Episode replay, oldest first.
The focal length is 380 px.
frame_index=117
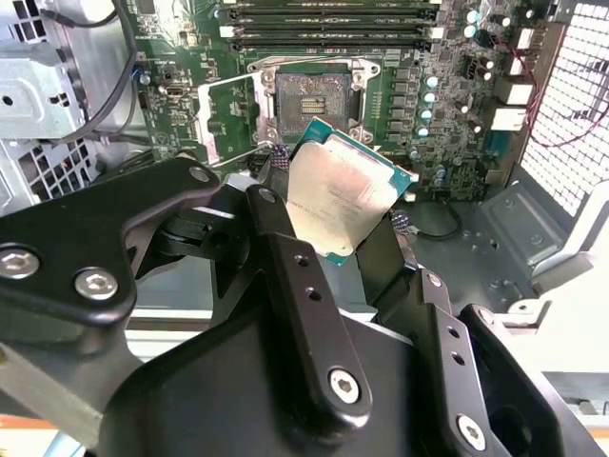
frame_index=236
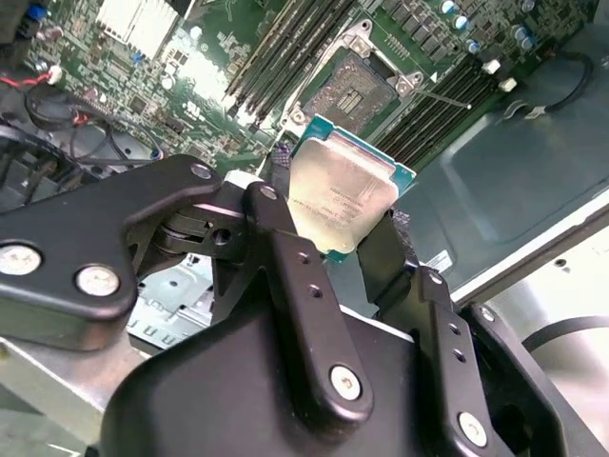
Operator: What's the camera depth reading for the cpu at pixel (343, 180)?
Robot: approximately 14.2 cm
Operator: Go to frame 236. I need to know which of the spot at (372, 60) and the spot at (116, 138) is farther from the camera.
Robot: the spot at (116, 138)
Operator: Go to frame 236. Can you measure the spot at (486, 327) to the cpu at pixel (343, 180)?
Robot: approximately 6.9 cm
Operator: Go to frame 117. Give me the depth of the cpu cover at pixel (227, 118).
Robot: approximately 31.7 cm
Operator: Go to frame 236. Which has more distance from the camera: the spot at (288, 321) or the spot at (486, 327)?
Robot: the spot at (486, 327)
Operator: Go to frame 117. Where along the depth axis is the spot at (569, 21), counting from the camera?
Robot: approximately 23.8 cm
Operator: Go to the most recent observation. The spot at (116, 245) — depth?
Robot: approximately 6.9 cm
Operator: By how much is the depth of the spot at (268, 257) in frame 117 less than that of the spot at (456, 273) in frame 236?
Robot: 15.0 cm
